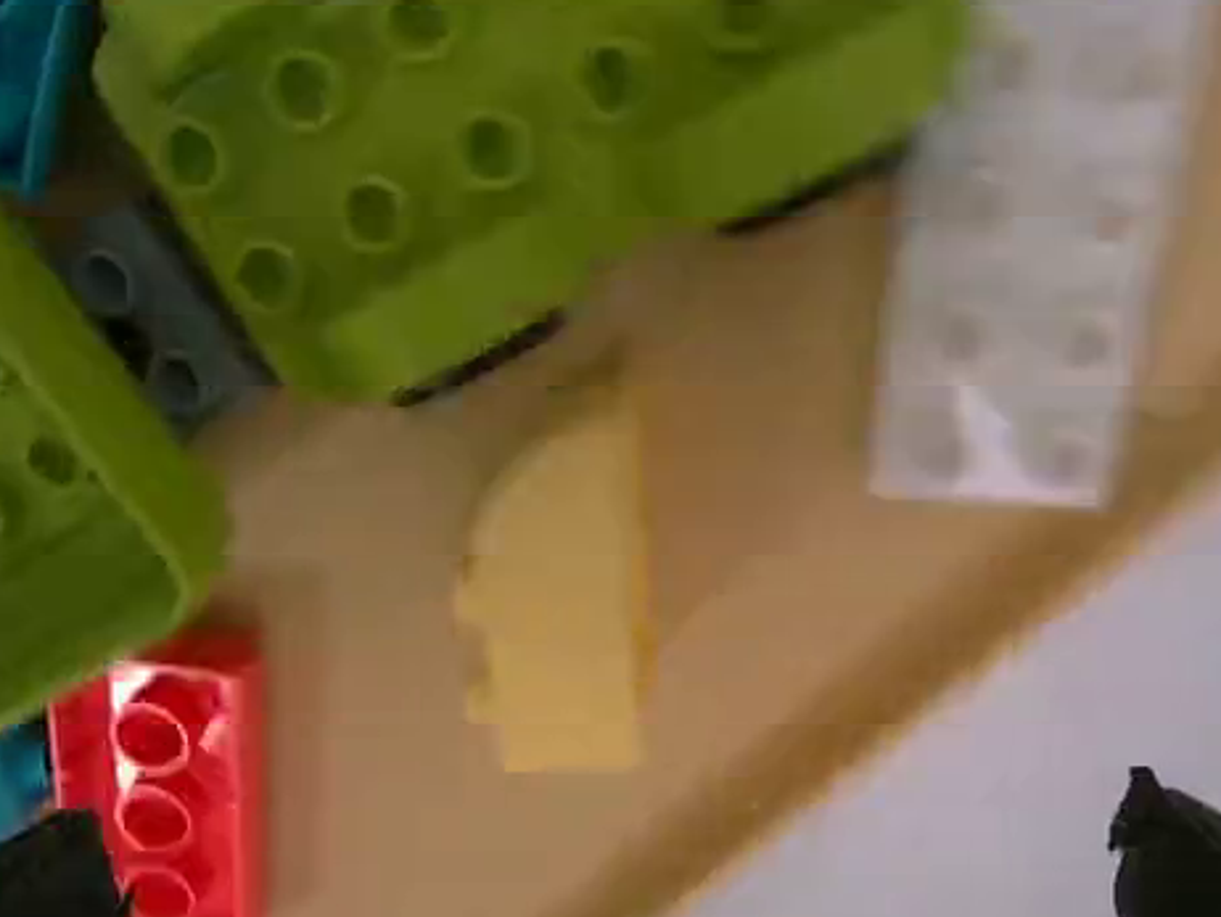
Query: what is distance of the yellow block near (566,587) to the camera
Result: Estimated at 13.6 cm.
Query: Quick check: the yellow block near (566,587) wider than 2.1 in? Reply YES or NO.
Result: NO
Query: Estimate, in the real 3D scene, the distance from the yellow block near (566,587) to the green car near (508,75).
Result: Around 6.4 cm.
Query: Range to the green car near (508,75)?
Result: Somewhere near 12.2 cm.
